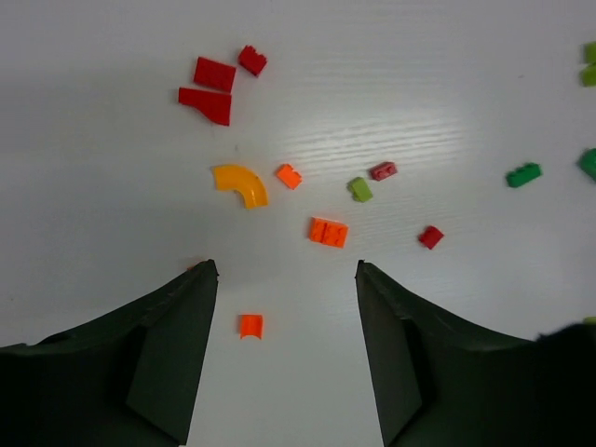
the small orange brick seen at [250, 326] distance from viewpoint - 27.4 centimeters.
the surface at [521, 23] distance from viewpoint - 25.6 centimeters.
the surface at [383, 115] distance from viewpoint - 25.6 centimeters.
